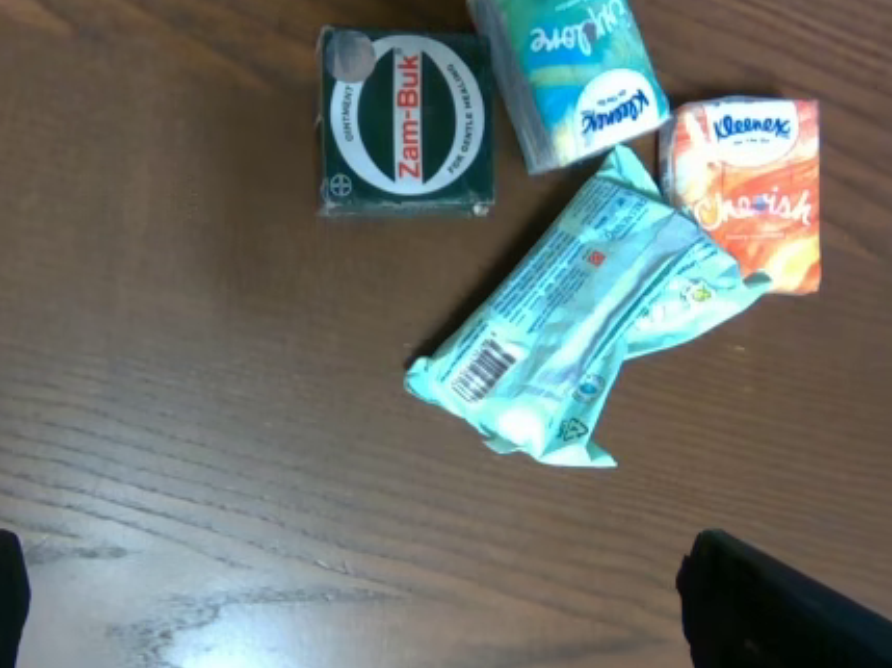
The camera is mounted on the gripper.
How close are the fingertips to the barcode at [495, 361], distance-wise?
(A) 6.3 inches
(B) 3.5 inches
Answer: (A) 6.3 inches
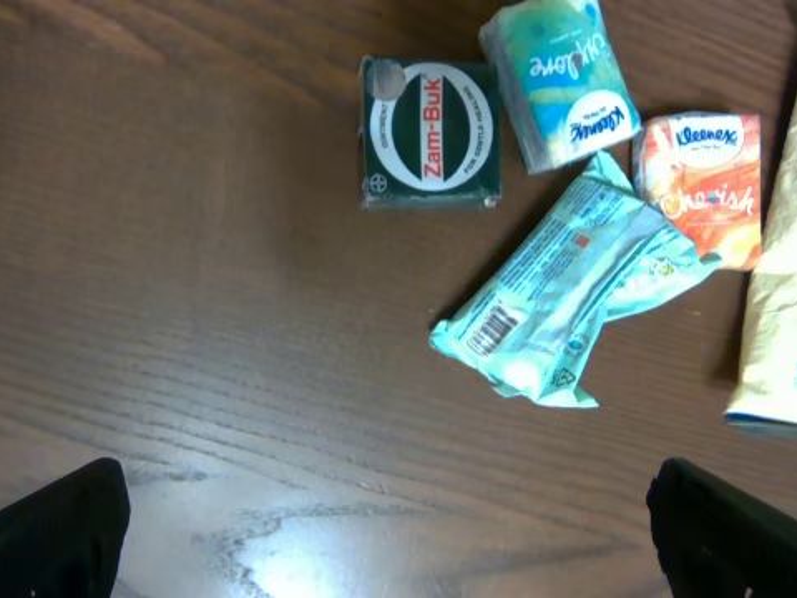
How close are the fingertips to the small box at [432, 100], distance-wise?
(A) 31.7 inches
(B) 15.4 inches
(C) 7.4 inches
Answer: (C) 7.4 inches
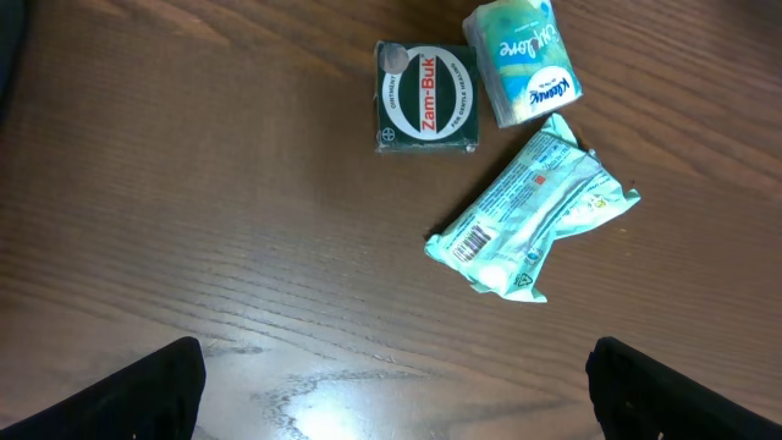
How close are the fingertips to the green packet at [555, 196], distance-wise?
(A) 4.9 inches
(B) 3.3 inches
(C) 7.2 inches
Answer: (C) 7.2 inches
